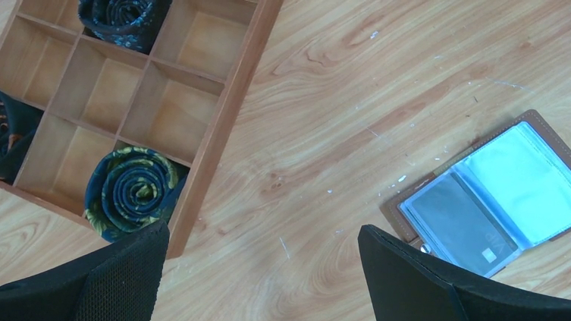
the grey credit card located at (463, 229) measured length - 9.1 centimeters
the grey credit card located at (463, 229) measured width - 5.8 centimeters
